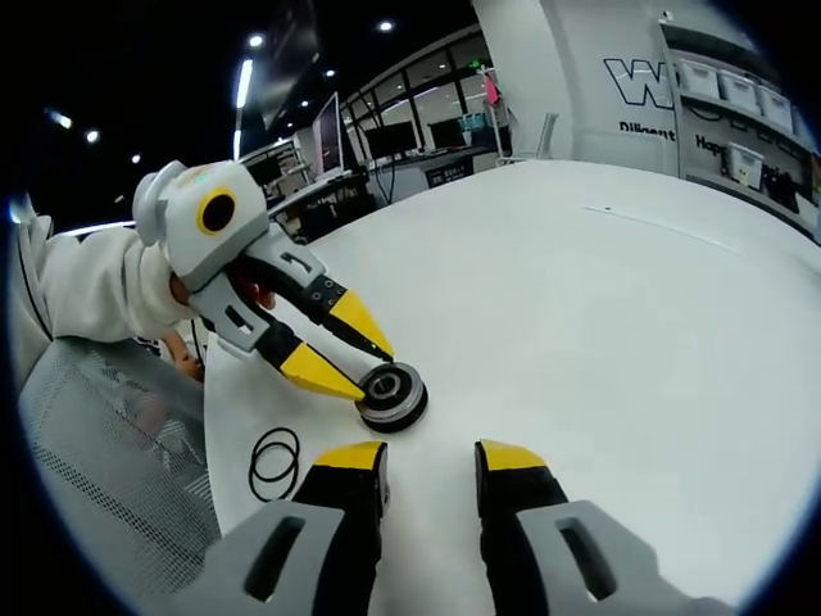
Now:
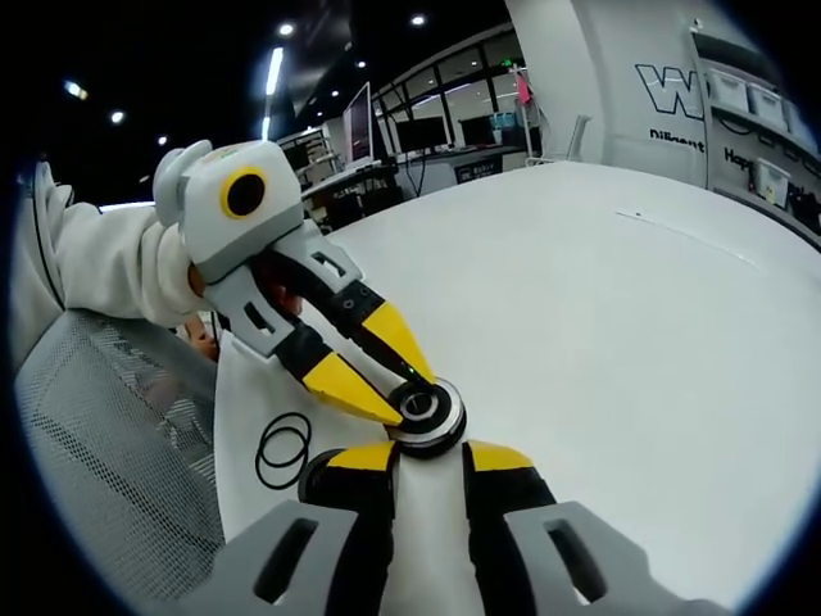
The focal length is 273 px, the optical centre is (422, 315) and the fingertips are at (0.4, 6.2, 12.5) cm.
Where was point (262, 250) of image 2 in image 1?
[236, 257]
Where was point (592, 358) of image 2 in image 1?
[566, 352]
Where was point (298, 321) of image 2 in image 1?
[272, 319]
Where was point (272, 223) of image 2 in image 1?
[243, 232]
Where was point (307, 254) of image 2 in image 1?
[276, 256]
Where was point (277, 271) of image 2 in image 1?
[251, 273]
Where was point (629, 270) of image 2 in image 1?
[600, 264]
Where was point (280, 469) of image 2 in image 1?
[273, 483]
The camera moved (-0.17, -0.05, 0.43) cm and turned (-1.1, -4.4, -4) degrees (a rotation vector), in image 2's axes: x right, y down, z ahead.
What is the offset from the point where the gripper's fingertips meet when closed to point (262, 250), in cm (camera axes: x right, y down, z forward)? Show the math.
Match in image 1: (236, 257)
Lens distortion: too large to triangulate
Depth by eye: about 14.4 cm
Right of the camera: about -9.9 cm
Down from the camera: about -4.0 cm
From the fingertips = (right, down, depth) - fingertips = (-9.9, -4.0, 14.4) - (0.4, 6.2, 12.5) = (-10.3, -10.2, 1.9) cm
Would closing now pinch that exact spot? no
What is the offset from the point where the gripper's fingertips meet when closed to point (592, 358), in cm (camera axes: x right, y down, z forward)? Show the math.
Match in image 1: (566, 352)
Lens distortion: too large to triangulate
Depth by eye: about 14.6 cm
Right of the camera: about 10.6 cm
Down from the camera: about 2.7 cm
From the fingertips = (right, down, depth) - fingertips = (10.6, 2.7, 14.6) - (0.4, 6.2, 12.5) = (10.2, -3.5, 2.1) cm
Would closing now pinch that exact spot? no
